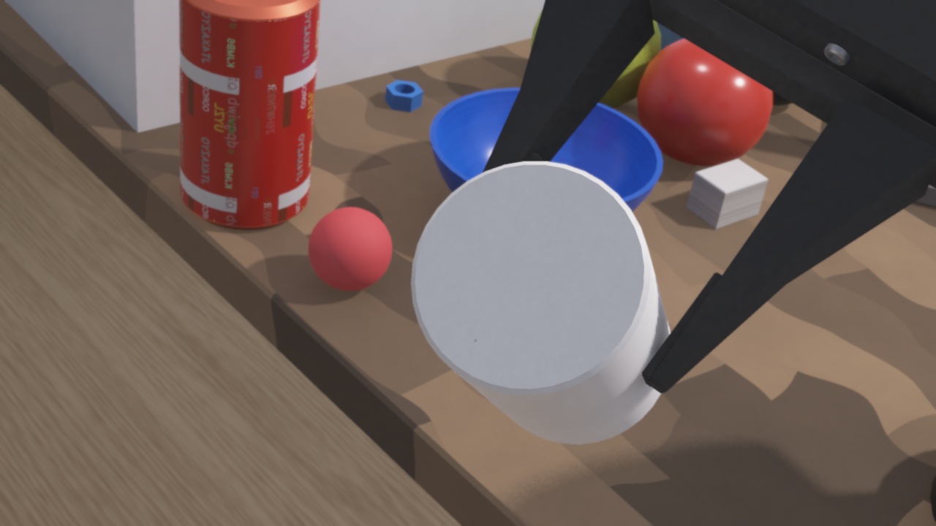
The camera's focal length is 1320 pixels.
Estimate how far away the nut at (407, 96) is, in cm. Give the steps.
Actual size ≈ 2.2 cm
Edges: (385, 94), (422, 98)
Size in the image = sqrt((422 - 385)^2 + (98 - 94)^2) = 37 px
Depth = focal length * actual size / size in the image = 1320 * 2.2 / 37 = 78.5 cm
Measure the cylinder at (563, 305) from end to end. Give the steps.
Actual size ≈ 4.9 cm
Edges: (441, 204), (642, 371)
Size in the image = sqrt((642 - 441)^2 + (371 - 204)^2) = 261 px
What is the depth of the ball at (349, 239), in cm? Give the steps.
Actual size ≈ 3.9 cm
Edges: (349, 207), (349, 290)
Size in the image = 290 - 207 = 83 px
Depth = focal length * actual size / size in the image = 1320 * 3.9 / 83 = 62.0 cm
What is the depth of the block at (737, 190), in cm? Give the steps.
Actual size ≈ 4.6 cm
Edges: (686, 206), (767, 181)
Size in the image = sqrt((767 - 686)^2 + (206 - 181)^2) = 85 px
Depth = focal length * actual size / size in the image = 1320 * 4.6 / 85 = 71.4 cm
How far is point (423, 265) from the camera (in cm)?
23.1
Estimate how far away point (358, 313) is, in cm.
61.9
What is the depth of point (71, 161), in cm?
209.4
